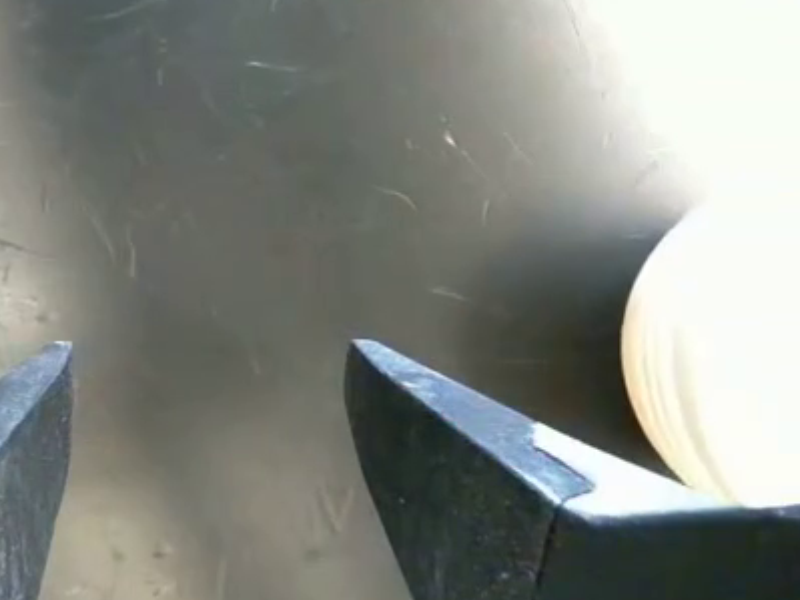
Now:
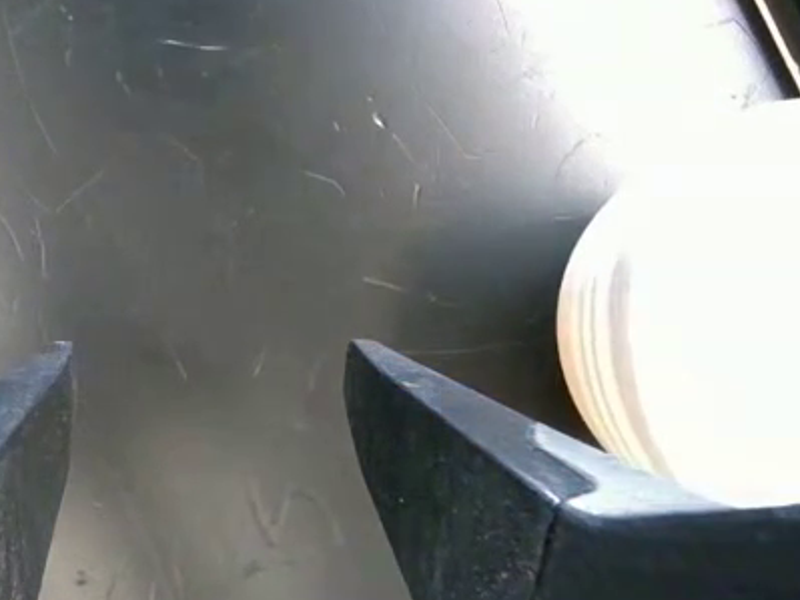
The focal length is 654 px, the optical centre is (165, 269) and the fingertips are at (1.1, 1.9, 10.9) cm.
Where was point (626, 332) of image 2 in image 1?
[689, 348]
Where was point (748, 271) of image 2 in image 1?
out of view
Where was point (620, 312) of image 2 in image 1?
[684, 329]
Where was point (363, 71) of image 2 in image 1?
[436, 91]
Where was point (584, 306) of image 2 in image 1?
[649, 321]
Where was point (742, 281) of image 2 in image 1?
out of view
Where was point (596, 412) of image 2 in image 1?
[657, 425]
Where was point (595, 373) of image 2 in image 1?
[657, 387]
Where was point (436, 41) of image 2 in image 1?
[511, 63]
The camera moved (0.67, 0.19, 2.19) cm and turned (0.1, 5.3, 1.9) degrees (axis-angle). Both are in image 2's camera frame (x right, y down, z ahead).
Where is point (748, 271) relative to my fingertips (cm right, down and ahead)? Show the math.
In image 1: out of view, so can't triangulate
Estimated depth ≈ 18.7 cm
Right of the camera ≈ 16.9 cm
Down from the camera ≈ 0.1 cm
From the fingertips = (right, down, depth) - fingertips = (16.9, 0.1, 18.7) - (1.1, 1.9, 10.9) = (15.8, -1.8, 7.8) cm
If I closed now, would that point be between the fingertips? no
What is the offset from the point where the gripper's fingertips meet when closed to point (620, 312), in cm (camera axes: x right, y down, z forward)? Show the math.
In image 1: (684, 329)
Lens distortion: small
Without the rotation = (684, 329) rotated by (-0.1, -5.3, -1.9) degrees = (594, 311)
Shift in x = 594 - 620 = -26 px
Pixels from centre = 594 - 165 = 429 px
Depth = (focal length * move right - pixels from centre * move ahead) / shift = (654 * 0.67 - 429 * 2.19) / (-26) = (438.18 - 939.51) / (-26) = -501.33 / (-26) = 19.3 cm
Right of the camera ≈ 13.6 cm
Down from the camera ≈ 1.3 cm
From the fingertips = (right, down, depth) - fingertips = (13.6, 1.3, 19.3) - (1.1, 1.9, 10.9) = (12.5, -0.6, 8.4) cm
If I closed now, would that point be between the fingertips? no
